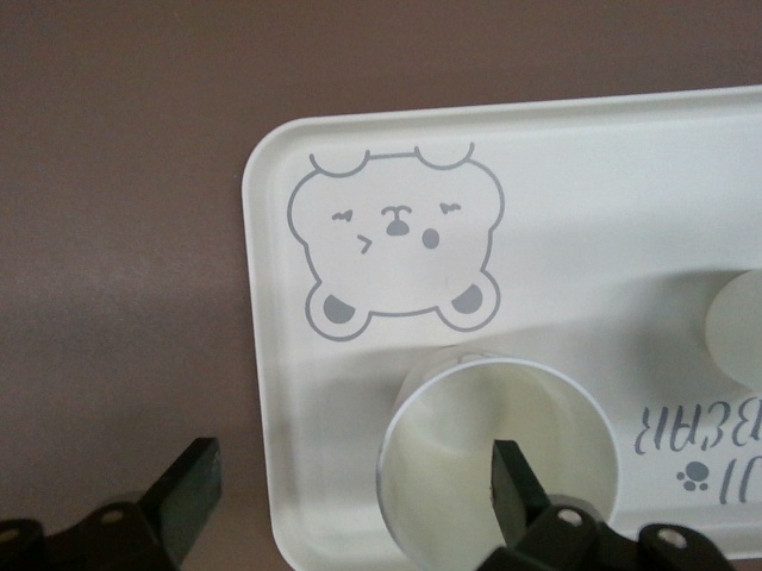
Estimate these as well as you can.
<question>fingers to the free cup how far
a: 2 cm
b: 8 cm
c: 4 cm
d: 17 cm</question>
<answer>d</answer>
